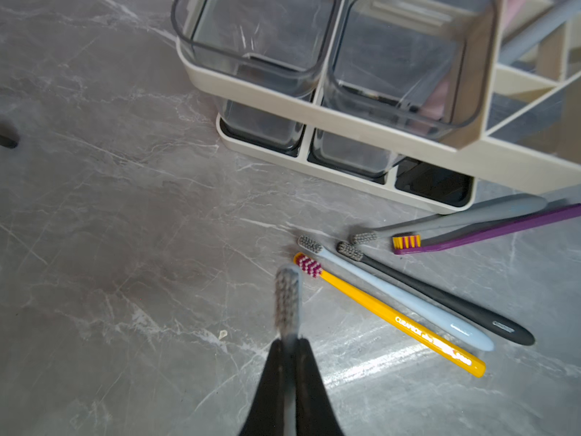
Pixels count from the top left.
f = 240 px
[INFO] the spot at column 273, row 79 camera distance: 12.2 centimeters
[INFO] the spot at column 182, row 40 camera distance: 12.3 centimeters
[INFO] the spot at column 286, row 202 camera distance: 21.9 centimeters
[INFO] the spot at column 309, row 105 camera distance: 12.3 centimeters
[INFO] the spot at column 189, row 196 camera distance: 21.6 centimeters
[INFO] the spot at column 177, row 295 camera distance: 20.6 centimeters
